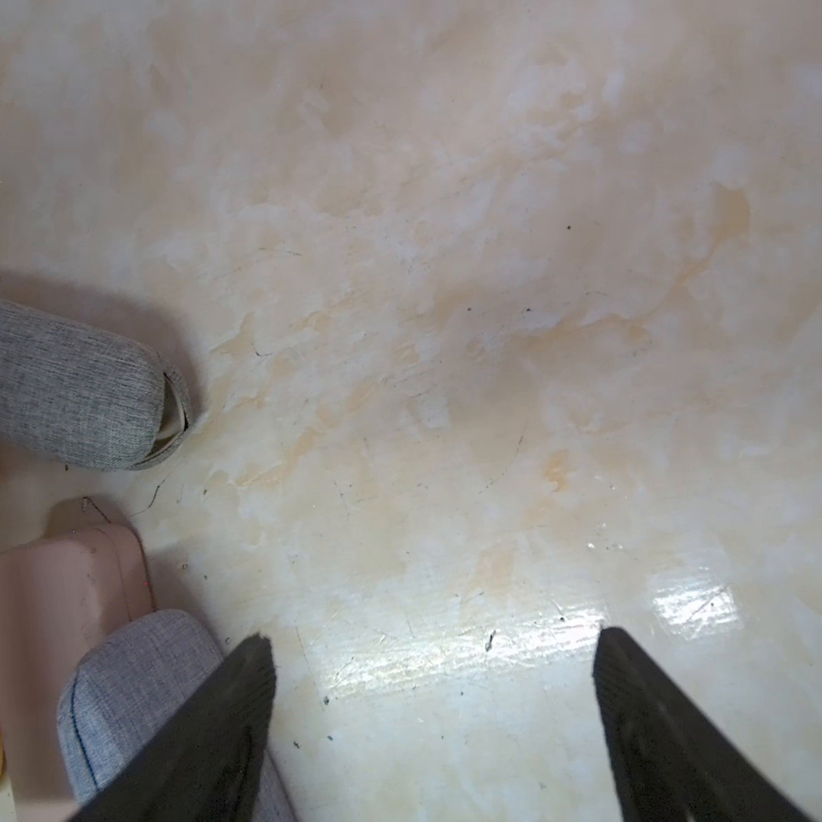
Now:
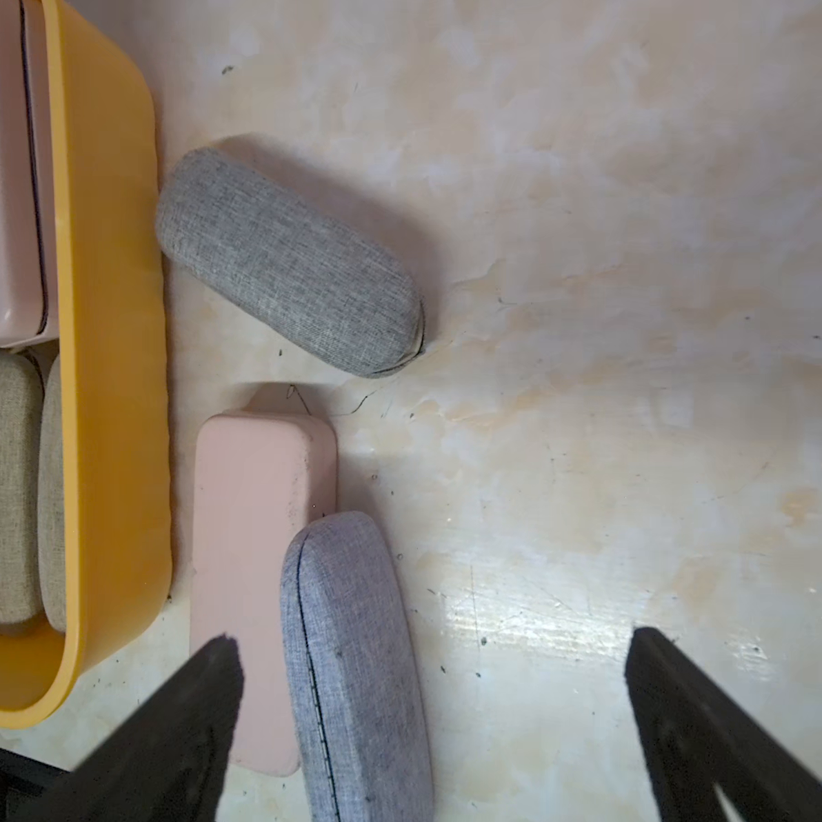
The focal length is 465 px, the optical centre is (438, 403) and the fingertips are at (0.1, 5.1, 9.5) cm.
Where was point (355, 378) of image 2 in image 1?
[137, 472]
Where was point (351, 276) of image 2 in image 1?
[80, 375]
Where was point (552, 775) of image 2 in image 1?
[422, 817]
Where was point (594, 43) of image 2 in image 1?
[281, 94]
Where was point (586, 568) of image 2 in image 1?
[398, 592]
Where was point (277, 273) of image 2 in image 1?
[8, 393]
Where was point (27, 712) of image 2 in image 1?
out of view
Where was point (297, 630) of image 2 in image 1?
[82, 768]
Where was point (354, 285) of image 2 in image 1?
[84, 384]
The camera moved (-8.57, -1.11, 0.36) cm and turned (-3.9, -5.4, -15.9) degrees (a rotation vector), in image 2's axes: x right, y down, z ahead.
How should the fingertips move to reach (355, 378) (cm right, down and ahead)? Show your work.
In image 1: (137, 472)
Lens distortion: small
Corrected for the turn = (137, 472) rotated by (3.9, 5.4, 15.9) degrees = (193, 363)
Shift in x = 193 − 355 = -162 px
Pixels from centre = 193 − 438 = -245 px
Depth = (focal length × move right − pixels from centre × move ahead) / shift = (465 × (-8.57) − (-245) × 0.36) / (-162) = (-3985.05 − (-88.2)) / (-162) = -3896.85 / (-162) = 24.1 cm
Right of the camera = (x − centre x) × depth / focal length = (355 − 438) × 24.1 / 465 = -4.3 cm
Down from the camera = (y − centre y) × depth / focal length = (378 − 403) × 24.1 / 465 = -1.3 cm
From the fingertips = (right, down, depth) − fingertips = (-4.3, -1.3, 24.1) − (0.1, 5.1, 9.5) = (-4.4, -6.4, 14.6) cm
If I closed now, would that point be between the fingertips? no
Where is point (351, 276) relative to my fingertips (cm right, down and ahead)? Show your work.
In image 1: (80, 375)
Lens distortion: small
Corrected for the turn = (80, 375) rotated by (3.9, 5.4, 15.9) degrees = (165, 260)
Shift in x = 165 − 351 = -186 px
Pixels from centre = 165 − 438 = -273 px
Depth = (focal length × move right − pixels from centre × move ahead) / shift = (465 × (-8.57) − (-273) × 0.36) / (-186) = (-3985.05 − (-98.28)) / (-186) = -3886.77 / (-186) = 20.9 cm
Right of the camera ≈ -3.9 cm
Down from the camera ≈ -5.3 cm
From the fingertips = (right, down, depth) − fingertips = (-3.9, -5.3, 20.9) − (0.1, 5.1, 9.5) = (-4.0, -10.4, 11.4) cm
If I closed now, would that point be between the fingertips? no
